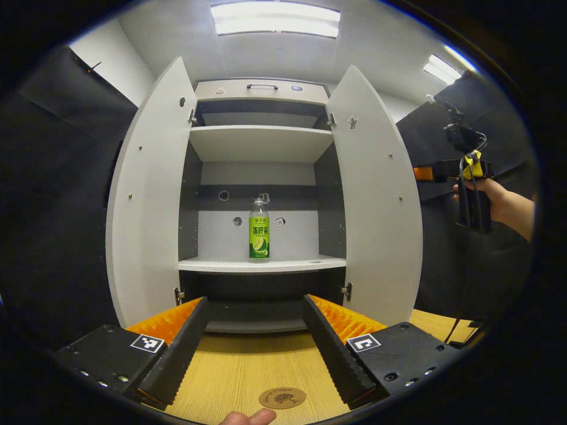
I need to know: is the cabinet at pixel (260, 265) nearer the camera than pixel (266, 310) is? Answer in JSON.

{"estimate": true}

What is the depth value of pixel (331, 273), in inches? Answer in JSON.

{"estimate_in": 24.7}

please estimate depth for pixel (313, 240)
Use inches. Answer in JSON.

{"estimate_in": 31.3}

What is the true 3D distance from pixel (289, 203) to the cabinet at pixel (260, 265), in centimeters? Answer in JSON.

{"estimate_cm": 37.3}

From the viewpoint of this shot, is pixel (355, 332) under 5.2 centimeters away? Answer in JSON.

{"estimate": false}

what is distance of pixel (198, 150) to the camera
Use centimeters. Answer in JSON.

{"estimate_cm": 63.0}

